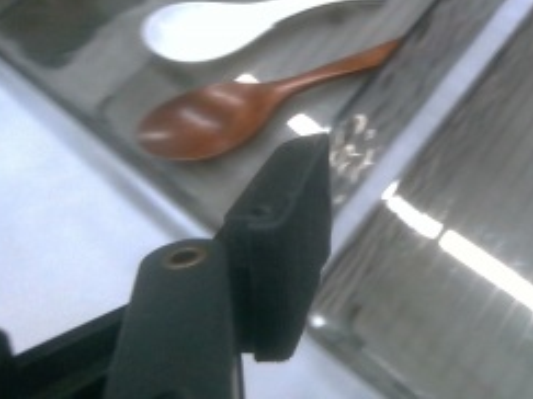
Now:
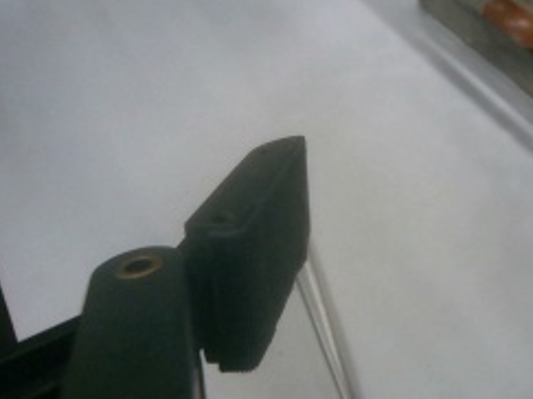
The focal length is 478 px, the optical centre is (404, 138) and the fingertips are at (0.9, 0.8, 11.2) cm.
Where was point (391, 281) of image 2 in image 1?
out of view
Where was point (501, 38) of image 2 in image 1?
[165, 161]
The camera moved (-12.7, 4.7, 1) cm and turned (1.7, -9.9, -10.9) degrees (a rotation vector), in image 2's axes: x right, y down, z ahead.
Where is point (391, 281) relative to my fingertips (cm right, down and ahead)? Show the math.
Match in image 1: out of view, so can't triangulate
Depth by eye ≈ 21.3 cm
Right of the camera = (x − centre x) × depth / focal length = (391 − 404) × 21.3 / 478 = -0.6 cm
Down from the camera = (y − centre y) × depth / focal length = (281 − 138) × 21.3 / 478 = 6.4 cm
From the fingertips = (right, down, depth) − fingertips = (-0.6, 6.4, 21.3) − (0.9, 0.8, 11.2) = (-1.5, 5.6, 10.1) cm
Between the fingers? no
